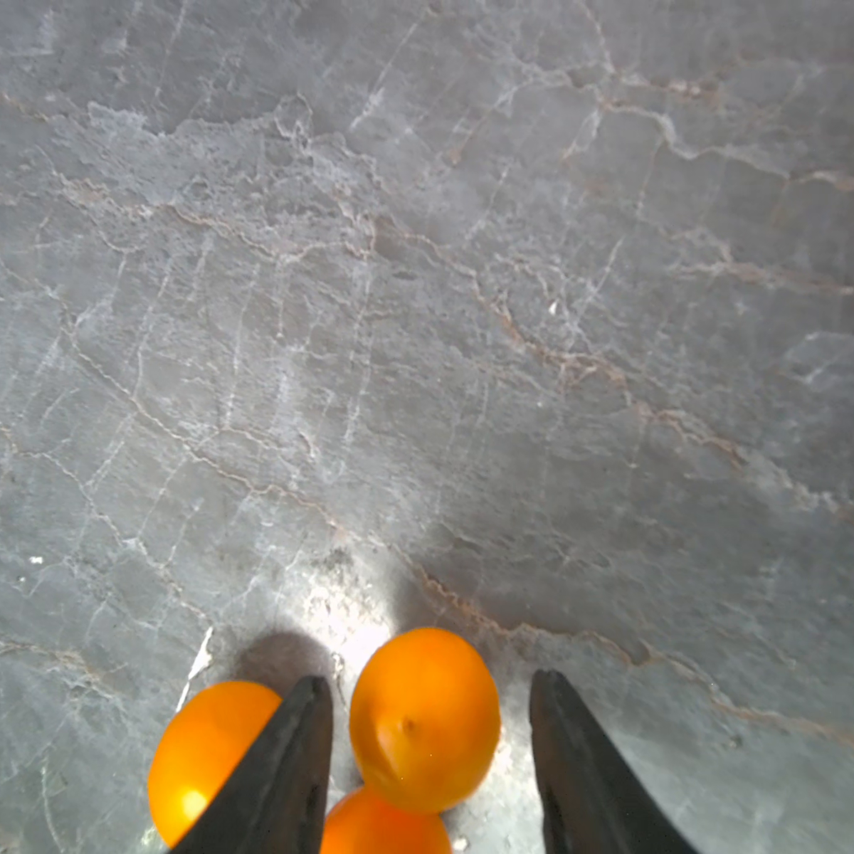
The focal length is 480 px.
Prompt: Could you work out how far sideways the hand has to go to line up with the tangerine at pixel x=426, y=698?
Response: left by 0.001m

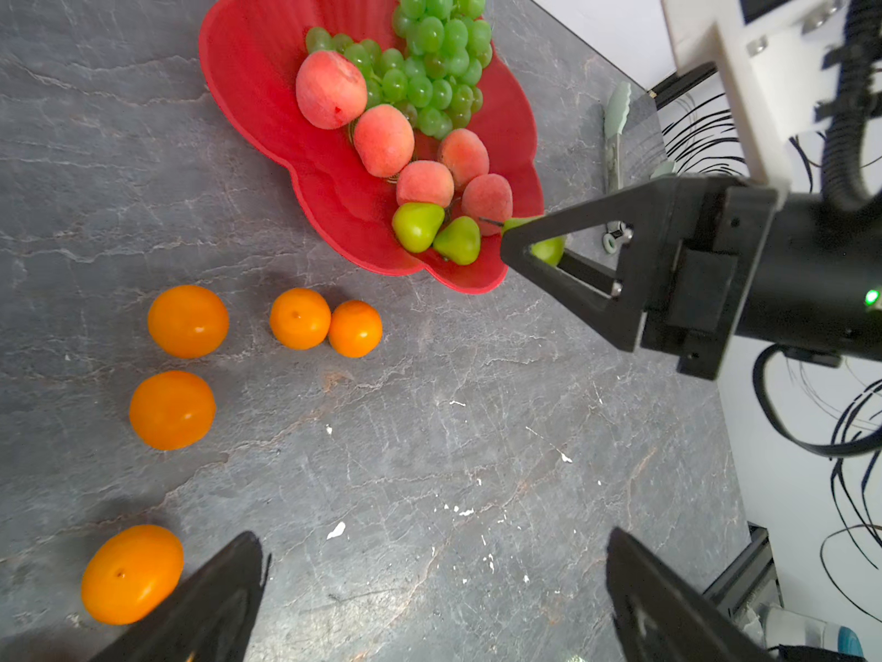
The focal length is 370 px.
Prompt: Could you work out how far sideways the hand has to go to line up with the green pear at pixel x=456, y=244?
Response: right by 0.014m

